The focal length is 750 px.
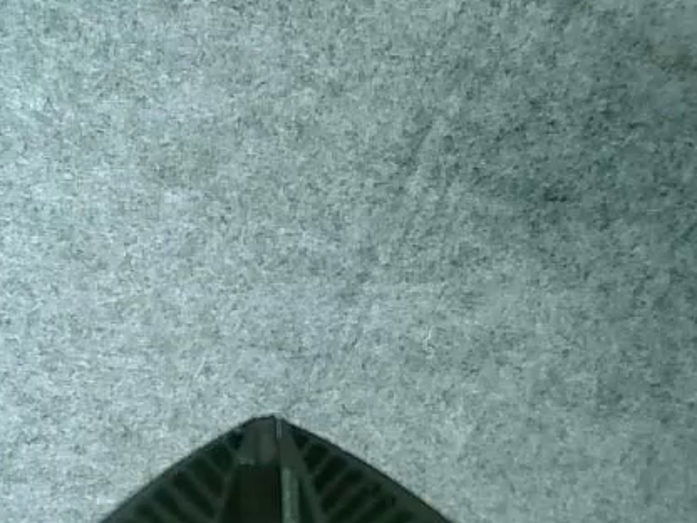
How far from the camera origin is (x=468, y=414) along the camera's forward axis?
234 mm

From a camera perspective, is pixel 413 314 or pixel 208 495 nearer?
pixel 208 495

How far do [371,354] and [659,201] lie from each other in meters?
0.095

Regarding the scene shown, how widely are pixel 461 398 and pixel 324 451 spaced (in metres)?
0.119

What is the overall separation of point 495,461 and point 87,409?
130 millimetres

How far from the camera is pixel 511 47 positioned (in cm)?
21.7

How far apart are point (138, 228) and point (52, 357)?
51 mm

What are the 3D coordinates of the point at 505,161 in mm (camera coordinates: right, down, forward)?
(45, -29, 222)

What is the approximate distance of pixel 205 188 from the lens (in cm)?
22.4

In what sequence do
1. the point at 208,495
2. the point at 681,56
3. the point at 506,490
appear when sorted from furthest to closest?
the point at 506,490 → the point at 681,56 → the point at 208,495

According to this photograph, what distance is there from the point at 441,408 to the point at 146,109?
0.126 metres

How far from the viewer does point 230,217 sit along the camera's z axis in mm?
226

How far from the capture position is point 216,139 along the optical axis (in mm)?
222

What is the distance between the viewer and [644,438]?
23.7 cm

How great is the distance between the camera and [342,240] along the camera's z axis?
227 mm

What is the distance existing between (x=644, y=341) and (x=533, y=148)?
2.67 inches

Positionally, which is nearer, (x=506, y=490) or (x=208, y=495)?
(x=208, y=495)

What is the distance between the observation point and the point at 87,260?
0.229m

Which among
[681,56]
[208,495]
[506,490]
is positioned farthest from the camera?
[506,490]

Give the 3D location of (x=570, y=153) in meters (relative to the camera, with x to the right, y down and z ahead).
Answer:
(0.063, -0.031, 0.222)

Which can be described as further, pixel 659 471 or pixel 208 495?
pixel 659 471

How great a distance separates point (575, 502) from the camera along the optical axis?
0.239 meters

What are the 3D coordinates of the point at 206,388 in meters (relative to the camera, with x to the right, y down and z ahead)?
(-0.045, 0.040, 0.234)
